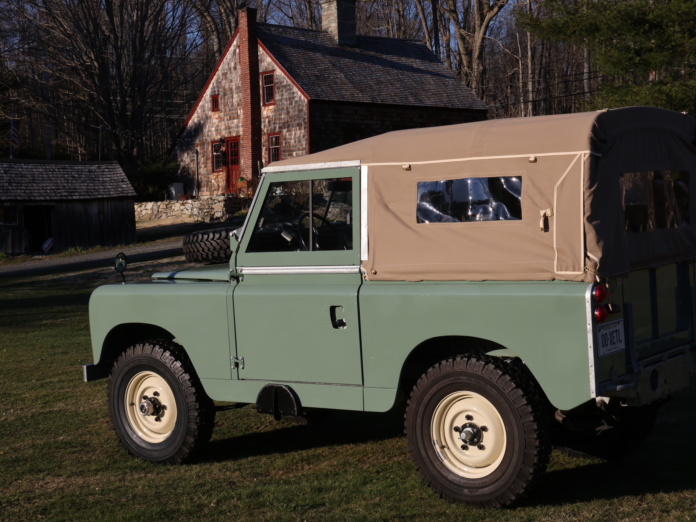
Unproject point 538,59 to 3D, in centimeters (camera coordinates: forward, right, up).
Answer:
(6002, 1423, 1502)

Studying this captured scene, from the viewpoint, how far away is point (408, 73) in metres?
37.5

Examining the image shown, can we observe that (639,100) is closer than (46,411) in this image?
No

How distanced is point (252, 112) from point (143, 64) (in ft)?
37.7

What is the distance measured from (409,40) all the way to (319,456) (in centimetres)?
3590

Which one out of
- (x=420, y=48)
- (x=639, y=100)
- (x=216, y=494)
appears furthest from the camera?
(x=420, y=48)

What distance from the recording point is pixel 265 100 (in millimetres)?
36382

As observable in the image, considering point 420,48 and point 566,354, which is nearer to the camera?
point 566,354

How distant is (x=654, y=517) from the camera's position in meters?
4.76

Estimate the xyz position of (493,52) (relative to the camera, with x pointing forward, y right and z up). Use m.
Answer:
(60.43, 10.90, 15.63)

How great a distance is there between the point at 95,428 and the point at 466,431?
4.03m

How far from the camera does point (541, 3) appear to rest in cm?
2451

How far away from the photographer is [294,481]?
18.8 feet

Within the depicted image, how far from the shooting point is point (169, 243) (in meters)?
31.5

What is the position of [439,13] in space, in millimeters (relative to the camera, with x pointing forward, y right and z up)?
(53256, 6040, 16366)

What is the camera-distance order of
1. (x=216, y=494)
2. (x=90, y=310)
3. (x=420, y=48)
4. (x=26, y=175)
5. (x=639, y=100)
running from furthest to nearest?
(x=420, y=48) > (x=26, y=175) > (x=639, y=100) > (x=90, y=310) > (x=216, y=494)

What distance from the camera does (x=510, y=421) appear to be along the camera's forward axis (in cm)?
480

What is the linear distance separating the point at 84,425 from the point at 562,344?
4.90 meters

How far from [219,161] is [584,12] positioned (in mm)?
22085

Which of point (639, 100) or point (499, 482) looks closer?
point (499, 482)

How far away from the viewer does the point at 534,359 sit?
4728 mm

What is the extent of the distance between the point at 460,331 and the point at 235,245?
79.7 inches

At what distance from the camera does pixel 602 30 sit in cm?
2210
